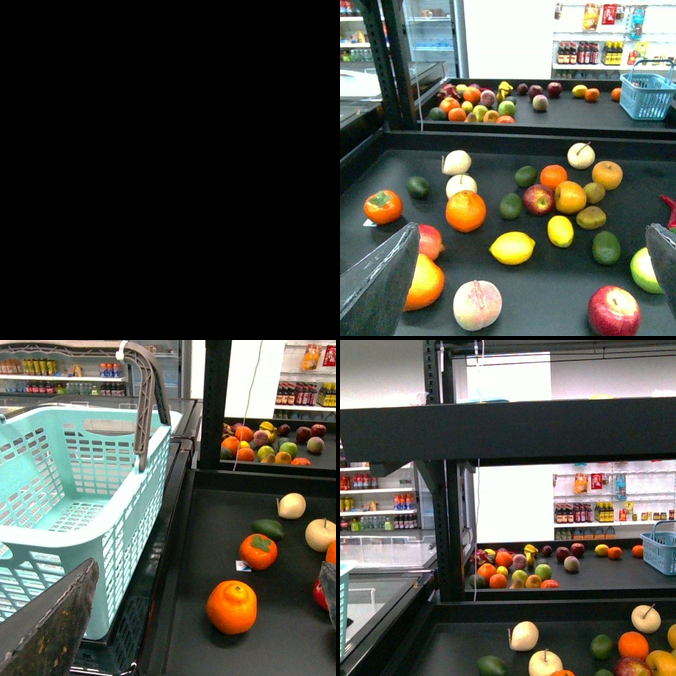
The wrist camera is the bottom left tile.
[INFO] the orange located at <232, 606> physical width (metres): 0.092
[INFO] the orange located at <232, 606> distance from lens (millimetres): 486
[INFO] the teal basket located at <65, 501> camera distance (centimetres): 56.3
